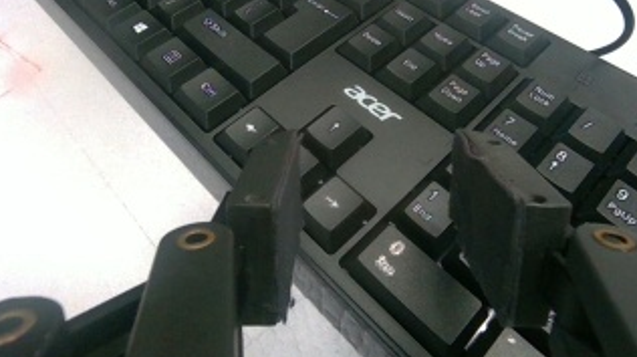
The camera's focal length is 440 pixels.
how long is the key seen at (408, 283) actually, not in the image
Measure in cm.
3.2 centimeters
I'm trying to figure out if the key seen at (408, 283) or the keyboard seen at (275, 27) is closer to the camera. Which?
The key
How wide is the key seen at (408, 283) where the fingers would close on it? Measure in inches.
0.7 inches
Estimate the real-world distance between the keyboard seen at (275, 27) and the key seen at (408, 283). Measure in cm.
10.7 centimeters
